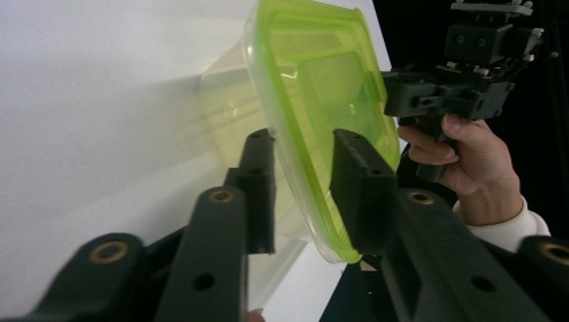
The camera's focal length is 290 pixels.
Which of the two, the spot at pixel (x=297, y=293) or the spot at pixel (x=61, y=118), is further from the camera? The spot at pixel (x=297, y=293).
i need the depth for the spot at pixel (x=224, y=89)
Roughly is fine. 135 mm.
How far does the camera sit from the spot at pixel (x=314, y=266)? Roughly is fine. 189 mm.
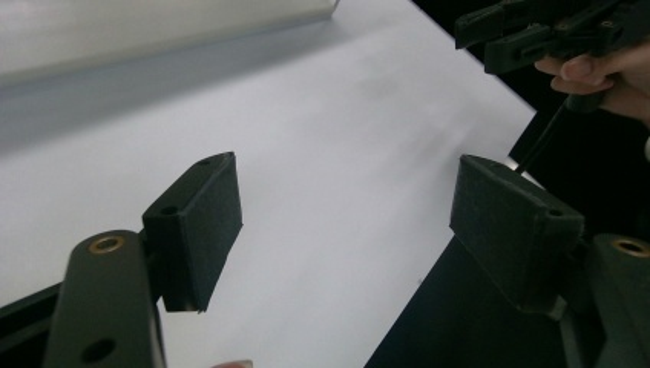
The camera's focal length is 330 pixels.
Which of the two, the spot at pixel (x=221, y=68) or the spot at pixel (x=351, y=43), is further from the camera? The spot at pixel (x=351, y=43).
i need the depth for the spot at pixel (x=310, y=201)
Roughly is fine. 266 mm.
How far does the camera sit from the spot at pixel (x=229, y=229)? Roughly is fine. 99 mm.
